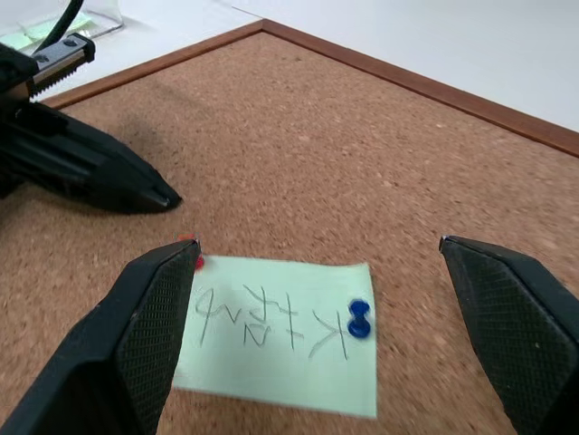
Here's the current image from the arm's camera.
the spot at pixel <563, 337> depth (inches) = 2.4
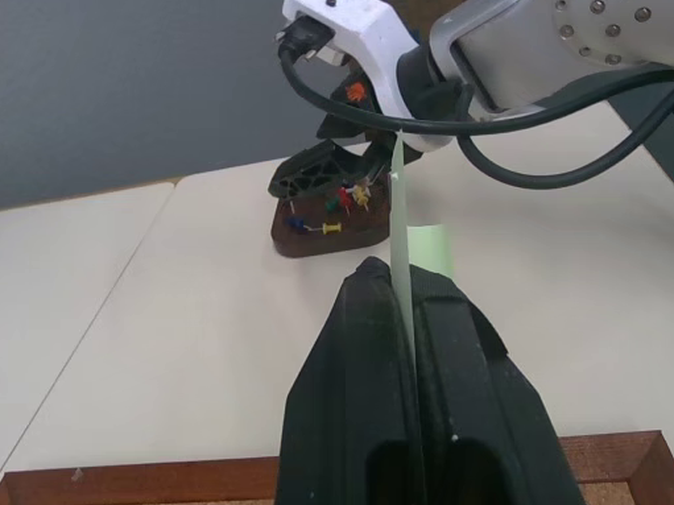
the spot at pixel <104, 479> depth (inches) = 10.0
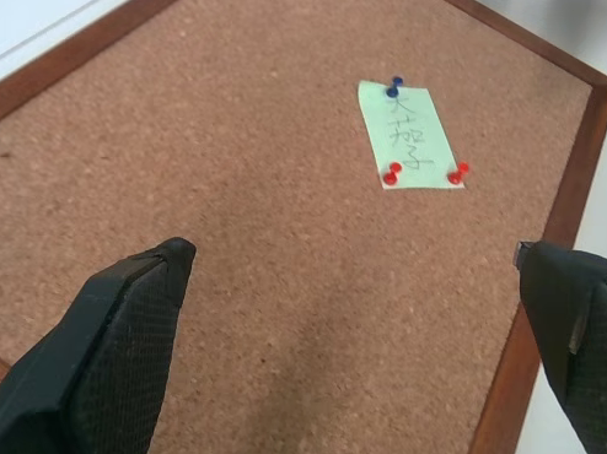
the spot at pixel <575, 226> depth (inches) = 10.9
